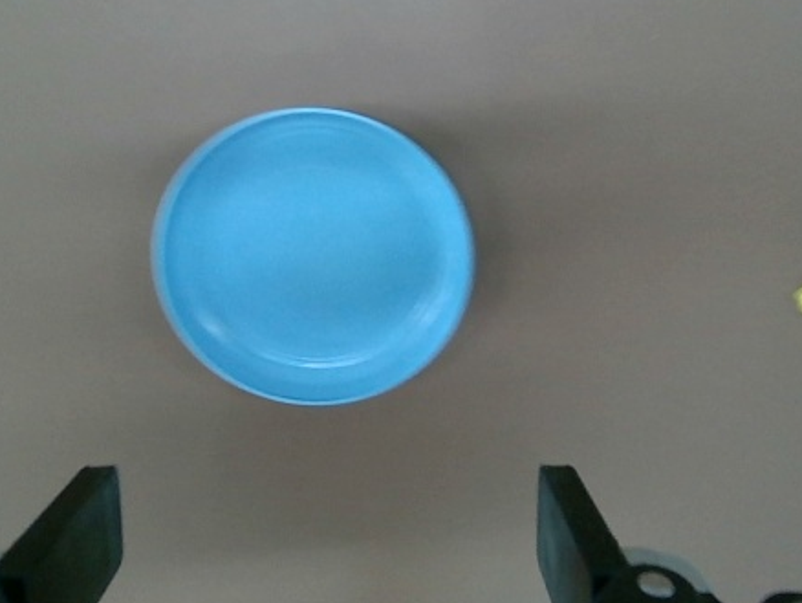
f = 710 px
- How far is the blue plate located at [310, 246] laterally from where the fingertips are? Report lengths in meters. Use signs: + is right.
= -0.032
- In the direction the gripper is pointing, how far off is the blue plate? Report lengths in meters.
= 0.298
